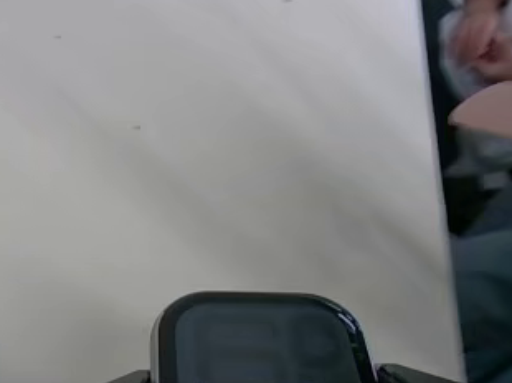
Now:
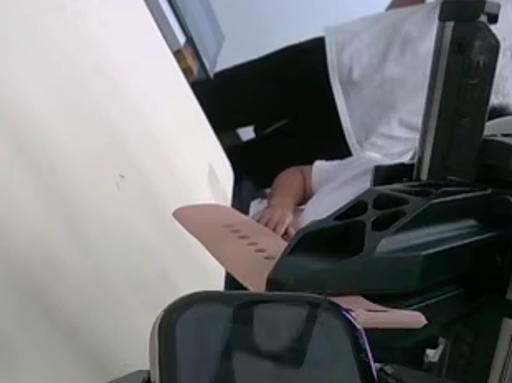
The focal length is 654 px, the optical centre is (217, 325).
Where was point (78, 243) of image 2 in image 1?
[252, 80]
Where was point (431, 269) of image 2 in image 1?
out of view
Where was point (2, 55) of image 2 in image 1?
out of view
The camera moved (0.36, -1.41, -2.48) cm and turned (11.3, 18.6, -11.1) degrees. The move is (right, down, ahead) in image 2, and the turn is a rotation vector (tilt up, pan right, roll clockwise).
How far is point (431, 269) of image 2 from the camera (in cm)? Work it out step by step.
Same point in image 1: out of view, so can't triangulate
Depth by eye ≈ 13.4 cm
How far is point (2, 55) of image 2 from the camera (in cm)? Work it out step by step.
Same point in image 1: out of view, so can't triangulate
Depth by eye ≈ 30.5 cm
